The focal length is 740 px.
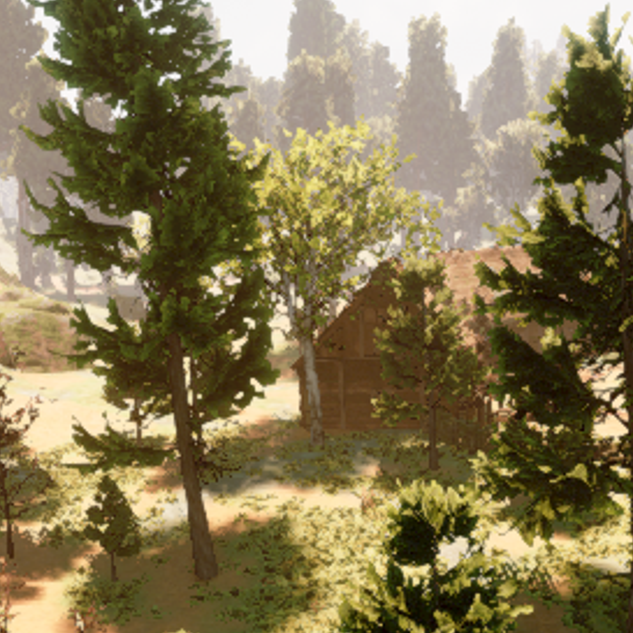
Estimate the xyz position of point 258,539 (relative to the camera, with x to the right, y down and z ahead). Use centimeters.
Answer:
(-215, 820, 2602)

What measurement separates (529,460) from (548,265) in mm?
4646

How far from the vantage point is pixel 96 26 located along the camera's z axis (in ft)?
66.4

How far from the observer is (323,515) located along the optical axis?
89.3 ft

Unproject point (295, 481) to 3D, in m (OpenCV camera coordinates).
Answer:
(-0.94, 7.06, 30.47)

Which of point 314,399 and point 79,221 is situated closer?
point 79,221

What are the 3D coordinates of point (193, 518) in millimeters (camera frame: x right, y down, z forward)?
(-4143, 6832, 23810)

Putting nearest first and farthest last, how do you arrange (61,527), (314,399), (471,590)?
1. (471,590)
2. (61,527)
3. (314,399)

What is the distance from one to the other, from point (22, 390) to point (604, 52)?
3827 centimetres

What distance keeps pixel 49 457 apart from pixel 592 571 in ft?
80.7

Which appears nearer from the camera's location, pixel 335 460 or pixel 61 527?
pixel 61 527

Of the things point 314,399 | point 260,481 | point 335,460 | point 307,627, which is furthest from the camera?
point 314,399

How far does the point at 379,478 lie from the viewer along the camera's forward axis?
30.3 metres

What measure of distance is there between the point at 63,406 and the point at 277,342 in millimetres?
24861

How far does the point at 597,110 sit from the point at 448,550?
13.7 metres

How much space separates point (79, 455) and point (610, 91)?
28.0 meters

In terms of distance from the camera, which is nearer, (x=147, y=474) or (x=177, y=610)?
(x=177, y=610)

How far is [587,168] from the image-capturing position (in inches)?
683

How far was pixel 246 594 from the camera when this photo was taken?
2288cm

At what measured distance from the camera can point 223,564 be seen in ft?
80.8

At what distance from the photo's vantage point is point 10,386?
148ft

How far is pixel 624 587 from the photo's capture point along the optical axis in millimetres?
20457

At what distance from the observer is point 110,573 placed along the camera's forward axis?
24609 mm
